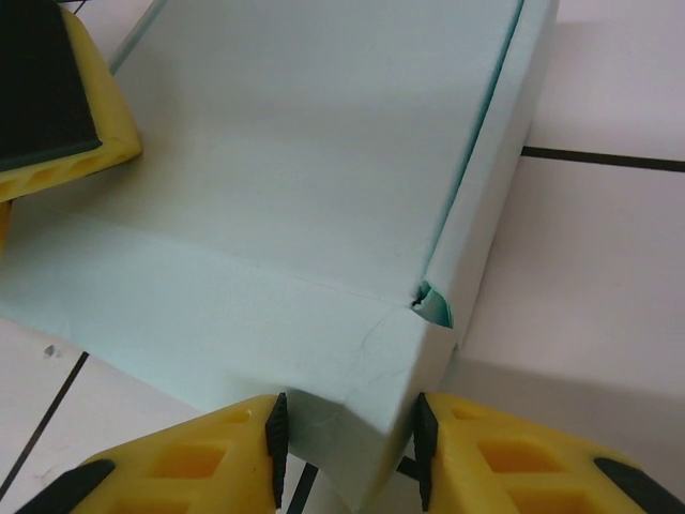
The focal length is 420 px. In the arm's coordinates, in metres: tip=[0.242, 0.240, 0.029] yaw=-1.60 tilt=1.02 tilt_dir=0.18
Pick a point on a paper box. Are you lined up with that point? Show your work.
Paper box: pixel (322, 161)
Going straight down, the gripper lands at: (351, 417)
Error right in the image ~ -0.001 m
Error up in the image ~ 0.060 m
Image right, in the arm's axes = (cos(yaw), sin(yaw)) = (cos(-1.60), sin(-1.60)) = (-0.029, -1.000)
Image up, in the arm's axes = (-sin(yaw), cos(yaw)) = (1.000, -0.029)
Move = error right * image right + error up * image up = -0.001 * (-0.029, -1.000) + 0.060 * (1.000, -0.029) = (0.060, -0.001) m
Goal = tip + move = (0.242, 0.240) + (0.060, -0.001) = (0.302, 0.239) m
Length of the move = sqrt(0.060**2 + (-0.001)**2) = 0.060 m
Lined up (within 0.02 m)? 0.060 >= 0.02, so no
